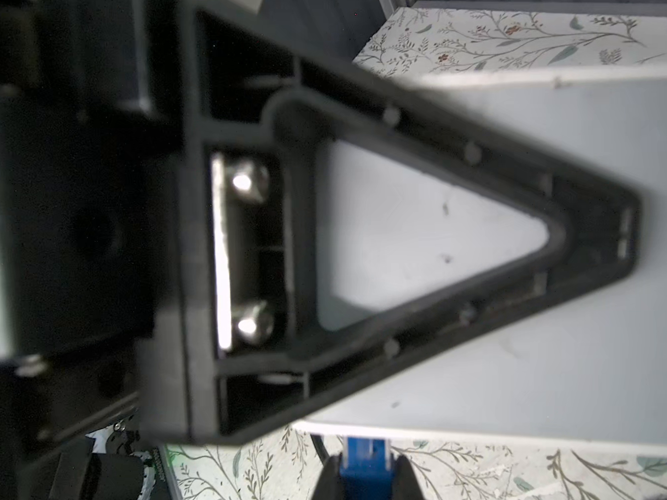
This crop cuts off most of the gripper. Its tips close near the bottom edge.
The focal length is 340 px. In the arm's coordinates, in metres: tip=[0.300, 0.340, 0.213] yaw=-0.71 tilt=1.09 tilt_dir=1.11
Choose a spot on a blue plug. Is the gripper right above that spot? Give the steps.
Blue plug: at (363, 488)
Going straight down, the gripper lands at: (365, 474)
Gap right in the image ≈ 0.007 m
Gap up in the image ≈ -0.004 m
Image right, in the arm's axes = (cos(yaw), sin(yaw)) = (cos(-0.71), sin(-0.71)) = (0.758, -0.652)
Image up, in the arm's axes = (-sin(yaw), cos(yaw)) = (0.652, 0.758)
Move = gap right × image right + gap up × image up = 0.007 × (0.758, -0.652) + (-0.004) × (0.652, 0.758) = (0.003, -0.008) m
New position = tip + move = (0.300, 0.340) + (0.003, -0.008) = (0.303, 0.332) m
Distance to move = √(0.003² + (-0.008)²) = 0.009 m
Lined up (within 0.02 m)? 0.009 < 0.02, so yes
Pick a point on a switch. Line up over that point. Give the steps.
Switch: at (633, 328)
Going straight down, the gripper lands at: (365, 474)
Gap right in the image ≈ 0.067 m
Gap up in the image ≈ 0.020 m
Image right, in the arm's axes = (cos(yaw), sin(yaw)) = (cos(-0.71), sin(-0.71)) = (0.758, -0.652)
Image up, in the arm's axes = (-sin(yaw), cos(yaw)) = (0.652, 0.758)
Move = gap right × image right + gap up × image up = 0.067 × (0.758, -0.652) + 0.020 × (0.652, 0.758) = (0.064, -0.029) m
New position = tip + move = (0.300, 0.340) + (0.064, -0.029) = (0.364, 0.311) m
Distance to move = √(0.064² + (-0.029)²) = 0.070 m
Lined up before the move (within 0.02 m)? 0.070 ≥ 0.02, so no
